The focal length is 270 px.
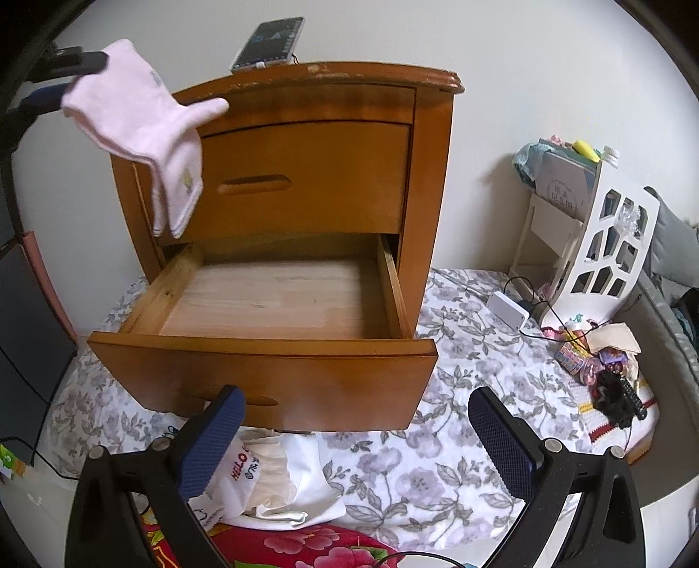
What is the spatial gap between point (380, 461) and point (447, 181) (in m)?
0.66

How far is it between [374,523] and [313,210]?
1.445 feet

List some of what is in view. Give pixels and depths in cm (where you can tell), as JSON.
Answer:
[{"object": "white cut-out rack", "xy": [603, 249]}, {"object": "pulled-out bottom drawer", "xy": [271, 367], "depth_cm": 20.9}, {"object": "floral bedsheet", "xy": [472, 376], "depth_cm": 48.9}]

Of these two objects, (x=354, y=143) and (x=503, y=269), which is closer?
(x=354, y=143)

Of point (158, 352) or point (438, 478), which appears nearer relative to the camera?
point (158, 352)

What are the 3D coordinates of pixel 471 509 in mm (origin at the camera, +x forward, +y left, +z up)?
(295, -180, -310)

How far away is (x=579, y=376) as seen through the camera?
466 millimetres

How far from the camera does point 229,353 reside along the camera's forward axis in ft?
0.65

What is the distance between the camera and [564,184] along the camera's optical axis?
17.92 inches

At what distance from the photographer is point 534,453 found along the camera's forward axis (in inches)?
2.40

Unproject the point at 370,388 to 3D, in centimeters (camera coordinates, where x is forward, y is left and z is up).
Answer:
(22.9, -1.5, -7.1)

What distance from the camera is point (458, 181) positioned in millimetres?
624

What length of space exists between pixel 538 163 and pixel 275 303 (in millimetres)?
687

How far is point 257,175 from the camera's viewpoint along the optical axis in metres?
0.29

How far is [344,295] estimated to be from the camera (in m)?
0.41

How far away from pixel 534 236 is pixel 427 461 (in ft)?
2.50

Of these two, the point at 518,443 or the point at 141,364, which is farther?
the point at 141,364

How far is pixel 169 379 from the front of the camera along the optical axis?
0.23 meters
